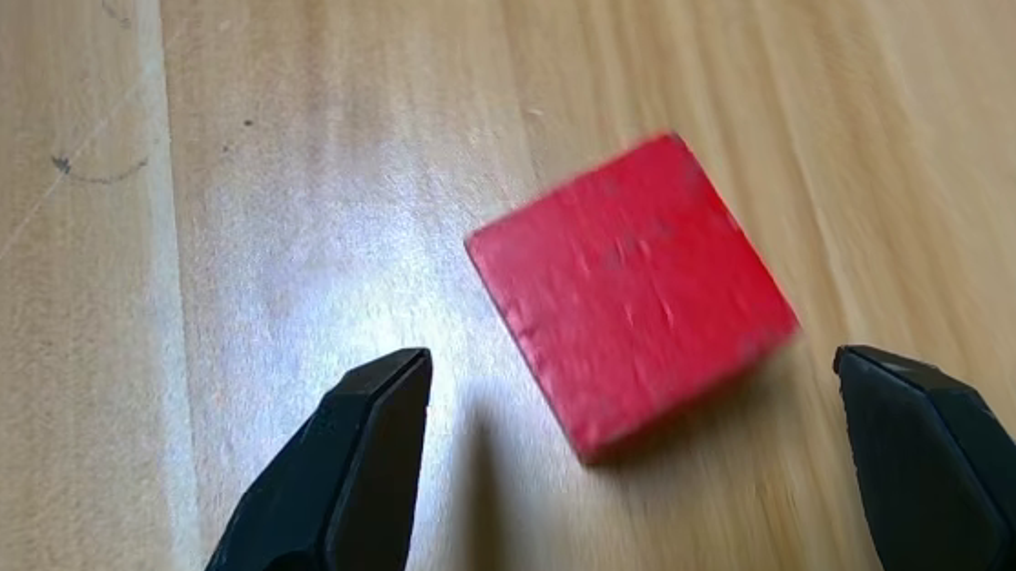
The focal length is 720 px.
Quick one: depth of the red block near column 635, row 300, in centimeters? Number only.
10.8
Test: the red block near column 635, row 300 width greater than 2 cm?
Yes
